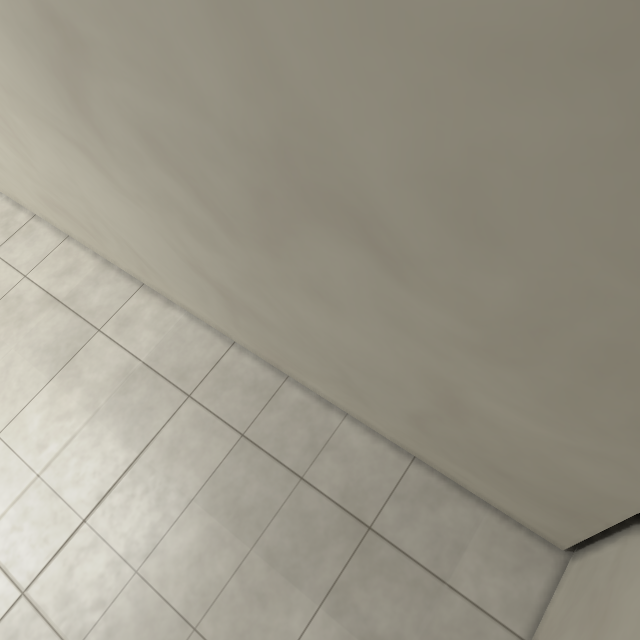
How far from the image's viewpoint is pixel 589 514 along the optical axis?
1.31 metres

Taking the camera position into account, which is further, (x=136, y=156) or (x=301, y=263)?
(x=136, y=156)

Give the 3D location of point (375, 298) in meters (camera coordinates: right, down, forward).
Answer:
(0.116, -0.045, 1.099)

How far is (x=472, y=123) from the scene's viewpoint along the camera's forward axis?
0.59m

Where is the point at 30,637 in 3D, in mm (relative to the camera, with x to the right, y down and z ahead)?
(-1001, 1098, 1813)

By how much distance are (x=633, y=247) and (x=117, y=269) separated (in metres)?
2.42

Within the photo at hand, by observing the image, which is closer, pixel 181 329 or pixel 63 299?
pixel 181 329

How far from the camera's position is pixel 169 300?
96.45 inches

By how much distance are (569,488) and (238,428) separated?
4.054ft

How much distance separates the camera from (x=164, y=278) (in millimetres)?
2171

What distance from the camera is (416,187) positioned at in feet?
2.43

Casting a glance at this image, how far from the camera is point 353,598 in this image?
5.648 ft

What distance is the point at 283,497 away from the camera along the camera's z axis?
1919mm

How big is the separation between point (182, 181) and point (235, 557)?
1307 millimetres

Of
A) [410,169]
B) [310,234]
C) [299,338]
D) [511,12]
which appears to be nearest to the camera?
[511,12]

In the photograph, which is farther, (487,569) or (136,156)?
(487,569)

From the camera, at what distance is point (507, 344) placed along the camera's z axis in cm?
91.9

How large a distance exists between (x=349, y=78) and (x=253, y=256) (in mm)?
732

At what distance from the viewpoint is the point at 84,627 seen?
1.80m

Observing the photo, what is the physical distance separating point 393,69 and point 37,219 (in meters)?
2.80

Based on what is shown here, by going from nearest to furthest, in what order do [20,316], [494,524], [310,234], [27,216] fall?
[310,234], [494,524], [20,316], [27,216]

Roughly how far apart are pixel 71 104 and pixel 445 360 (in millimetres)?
1095

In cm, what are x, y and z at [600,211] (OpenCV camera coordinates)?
(31.1, -12.0, 58.1)
